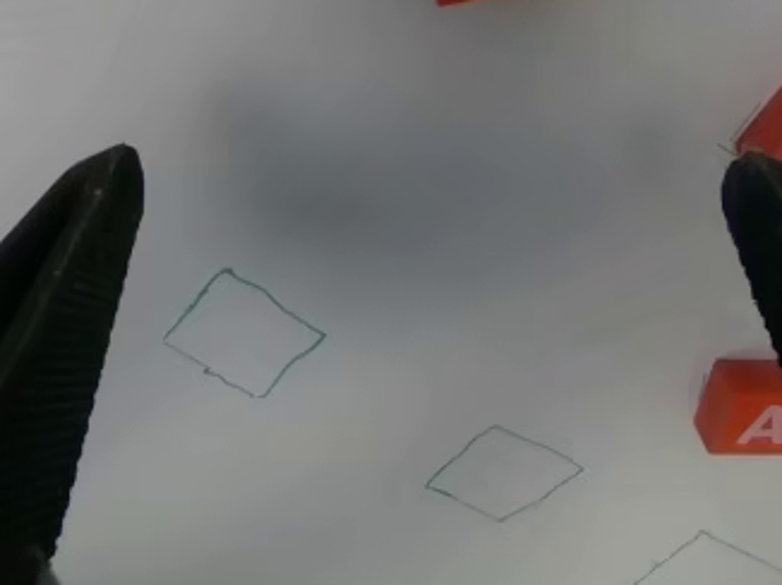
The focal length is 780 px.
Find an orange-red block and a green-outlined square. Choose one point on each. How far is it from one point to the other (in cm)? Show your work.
Orange-red block: at (747, 415), depth ≈ 24.0 cm
Green-outlined square: at (229, 291), depth ≈ 23.1 cm
Offset across the image ≈ 16.4 cm
Depth offset = 24.0 - 23.1 = 0.9 cm
Distance = √(offset across the image² + depth offset²) = √(16.4² + 0.9²) = 16.4 cm
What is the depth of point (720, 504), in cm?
28.8
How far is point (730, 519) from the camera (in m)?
0.292
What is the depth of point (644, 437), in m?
0.267
